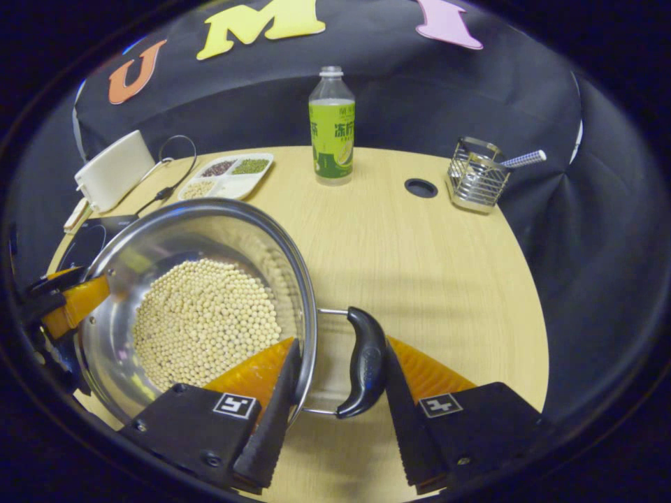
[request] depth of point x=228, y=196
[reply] Around 32.0 centimeters.
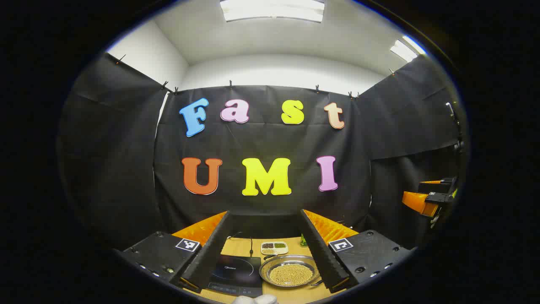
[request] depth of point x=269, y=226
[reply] Around 79.9 centimeters.
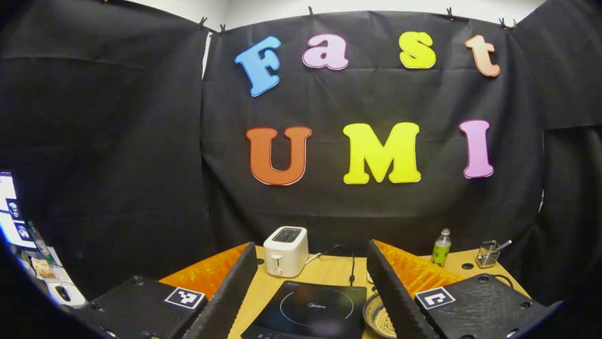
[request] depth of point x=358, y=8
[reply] Around 94.4 centimeters.
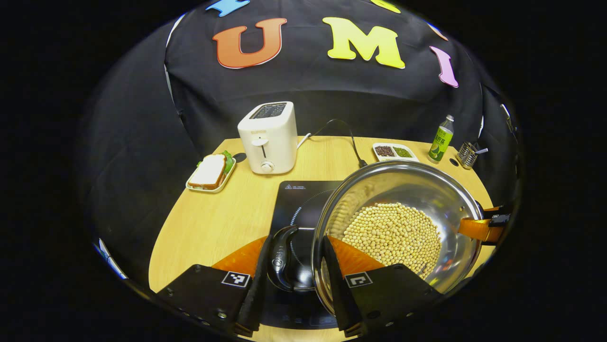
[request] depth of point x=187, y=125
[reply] Around 51.4 centimeters.
